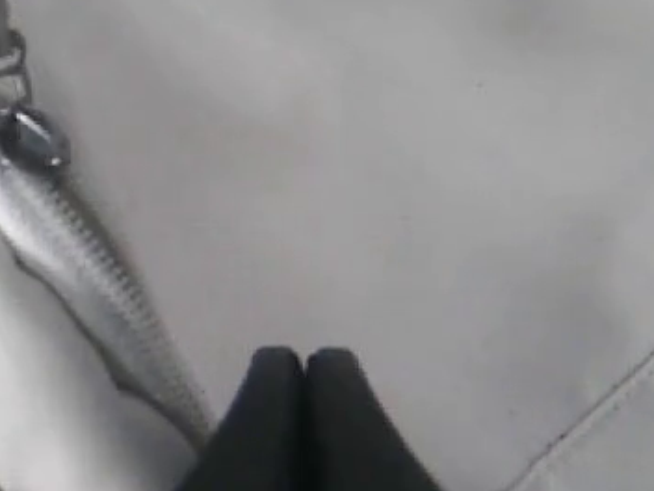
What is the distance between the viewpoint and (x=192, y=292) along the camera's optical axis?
19.0 cm

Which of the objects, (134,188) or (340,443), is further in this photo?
(134,188)

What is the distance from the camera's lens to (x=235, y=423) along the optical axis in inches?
3.80

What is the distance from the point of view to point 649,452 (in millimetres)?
201

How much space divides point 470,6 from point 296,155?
0.060m

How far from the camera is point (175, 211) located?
0.194 meters

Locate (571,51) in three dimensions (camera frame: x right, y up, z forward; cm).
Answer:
(6.0, 4.8, 22.5)

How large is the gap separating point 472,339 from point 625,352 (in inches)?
1.35

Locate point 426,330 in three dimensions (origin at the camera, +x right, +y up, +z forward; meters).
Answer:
(0.021, -0.018, 0.200)

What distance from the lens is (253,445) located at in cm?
9.2

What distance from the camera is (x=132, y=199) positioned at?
0.192m

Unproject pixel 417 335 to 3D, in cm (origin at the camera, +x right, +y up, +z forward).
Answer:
(1.9, -1.9, 19.9)

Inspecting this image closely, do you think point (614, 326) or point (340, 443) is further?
point (614, 326)

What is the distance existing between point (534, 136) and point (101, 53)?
10.2cm

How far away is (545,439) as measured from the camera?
19.9 centimetres

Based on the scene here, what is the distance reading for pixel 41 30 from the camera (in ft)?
0.641

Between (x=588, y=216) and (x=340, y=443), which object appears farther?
(x=588, y=216)

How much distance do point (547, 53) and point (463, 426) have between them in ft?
0.304

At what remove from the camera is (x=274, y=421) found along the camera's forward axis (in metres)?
0.097

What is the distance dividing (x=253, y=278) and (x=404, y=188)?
0.133ft
